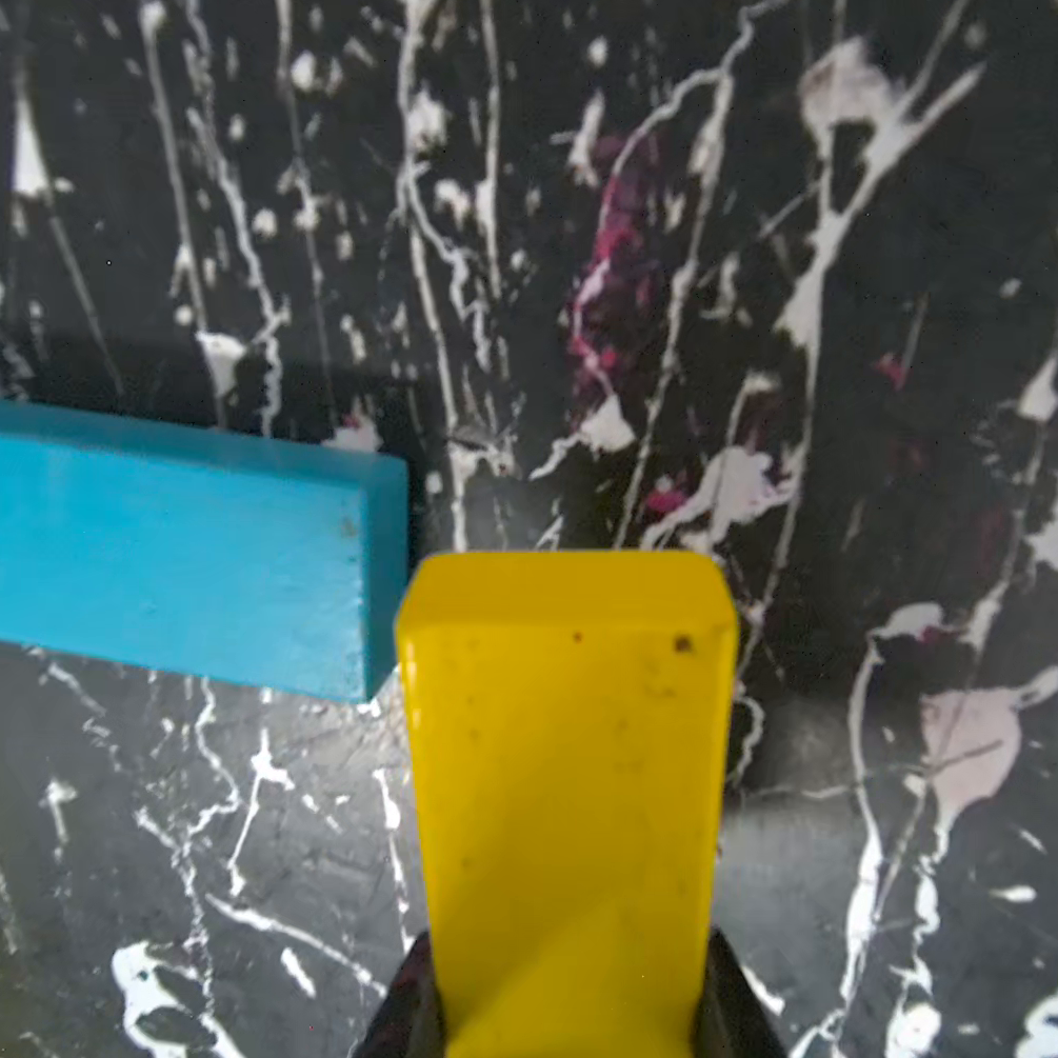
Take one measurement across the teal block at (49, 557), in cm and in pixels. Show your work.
Actual span ≈ 3.1 cm
Edges: (36, 646), (71, 410)
Apparent span = sqrt((71 - 36)^2 + (646 - 410)^2) = 239 px
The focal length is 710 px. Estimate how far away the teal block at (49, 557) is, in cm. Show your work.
Distance from the camera = focal length * actual span / apparent span = 710 * 3.1 / 239 = 9.2 cm
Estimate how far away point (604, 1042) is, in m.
0.078
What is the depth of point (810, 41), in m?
0.076
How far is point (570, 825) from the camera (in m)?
0.067
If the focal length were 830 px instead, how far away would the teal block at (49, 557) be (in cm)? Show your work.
Distance from the camera = focal length * actual span / apparent span = 830 * 3.1 / 239 = 10.8 cm
